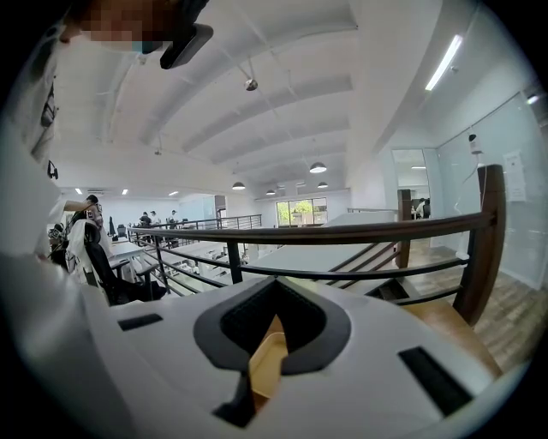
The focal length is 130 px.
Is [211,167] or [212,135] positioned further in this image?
[211,167]

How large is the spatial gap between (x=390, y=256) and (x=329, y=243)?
1.984 metres

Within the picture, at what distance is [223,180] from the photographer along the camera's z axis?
5.454 metres

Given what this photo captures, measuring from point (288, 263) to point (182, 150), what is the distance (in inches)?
219.35

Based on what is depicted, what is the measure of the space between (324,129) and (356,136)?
1.207 meters

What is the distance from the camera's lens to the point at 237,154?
16.633ft

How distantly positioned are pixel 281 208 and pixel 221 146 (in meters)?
3.799

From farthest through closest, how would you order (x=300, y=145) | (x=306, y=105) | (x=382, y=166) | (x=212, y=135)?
(x=300, y=145) → (x=212, y=135) → (x=306, y=105) → (x=382, y=166)

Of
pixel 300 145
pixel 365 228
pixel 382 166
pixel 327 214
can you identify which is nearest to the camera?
pixel 365 228

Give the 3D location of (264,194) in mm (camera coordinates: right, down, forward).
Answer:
(-656, -1034, 6551)

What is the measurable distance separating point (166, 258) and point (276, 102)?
5675 mm

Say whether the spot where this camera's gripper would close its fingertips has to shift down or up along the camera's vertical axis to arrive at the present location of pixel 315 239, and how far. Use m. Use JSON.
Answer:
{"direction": "down", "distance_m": 0.057}

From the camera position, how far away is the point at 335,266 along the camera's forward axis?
1.953 m

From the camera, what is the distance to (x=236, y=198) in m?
5.816

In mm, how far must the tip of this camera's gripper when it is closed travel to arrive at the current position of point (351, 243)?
510

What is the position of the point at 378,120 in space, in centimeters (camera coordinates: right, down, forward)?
(170.8, -158.5, 154.4)

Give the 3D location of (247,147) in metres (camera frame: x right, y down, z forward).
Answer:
(-1.135, -2.629, 4.642)

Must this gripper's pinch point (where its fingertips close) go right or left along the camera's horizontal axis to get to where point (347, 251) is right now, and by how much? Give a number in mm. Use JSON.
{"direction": "right", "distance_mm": 1140}

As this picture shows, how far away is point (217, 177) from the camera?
5.315m

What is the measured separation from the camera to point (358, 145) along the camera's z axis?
120.98 inches

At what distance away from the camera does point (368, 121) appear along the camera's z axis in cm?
193.2

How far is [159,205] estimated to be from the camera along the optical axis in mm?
4296

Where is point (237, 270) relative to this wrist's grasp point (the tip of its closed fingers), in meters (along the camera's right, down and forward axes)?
(-0.245, 0.308, 0.661)

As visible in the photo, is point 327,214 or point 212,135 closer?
point 212,135

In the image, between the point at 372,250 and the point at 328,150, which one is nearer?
the point at 372,250

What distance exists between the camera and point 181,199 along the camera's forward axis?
4.885m

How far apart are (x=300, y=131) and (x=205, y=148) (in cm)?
362.2
